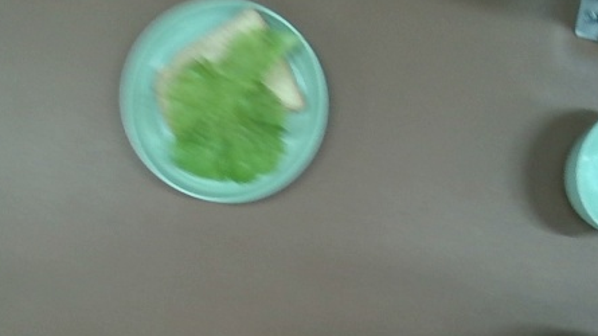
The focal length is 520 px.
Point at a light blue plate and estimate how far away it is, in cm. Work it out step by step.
Position in the image: (182, 26)
Edge pixels: (120, 100), (327, 100)
Size in the image = 327 - 120 = 207 px
Physical size ≈ 20.6 cm
Distance = focal length × physical size / size in the image = 520 × 20.6 / 207 = 51.7 cm
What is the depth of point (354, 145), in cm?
54.2
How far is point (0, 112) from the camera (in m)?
0.531
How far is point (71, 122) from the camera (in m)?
0.534
